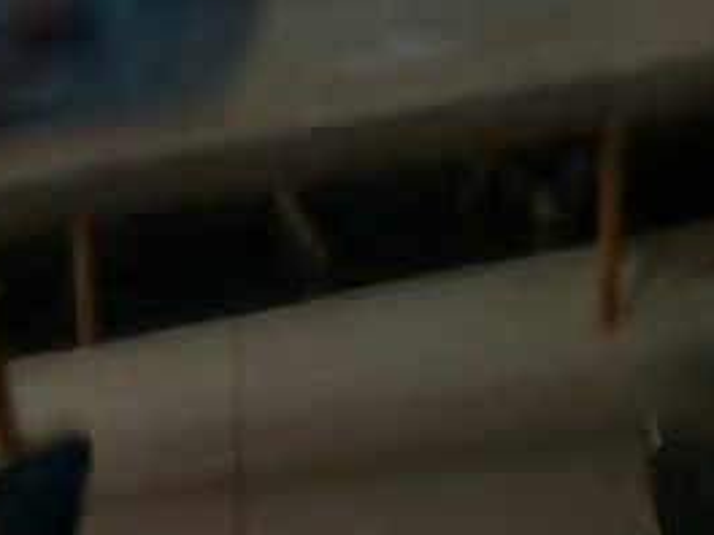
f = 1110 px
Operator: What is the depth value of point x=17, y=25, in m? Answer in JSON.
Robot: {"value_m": 0.308}
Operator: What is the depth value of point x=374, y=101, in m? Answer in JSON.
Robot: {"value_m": 0.319}
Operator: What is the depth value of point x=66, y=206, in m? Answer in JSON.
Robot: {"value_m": 0.317}
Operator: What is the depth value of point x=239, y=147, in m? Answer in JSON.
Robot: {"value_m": 0.312}
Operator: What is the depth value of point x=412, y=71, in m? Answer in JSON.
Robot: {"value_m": 0.331}
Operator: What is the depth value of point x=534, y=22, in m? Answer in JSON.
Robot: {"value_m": 0.346}
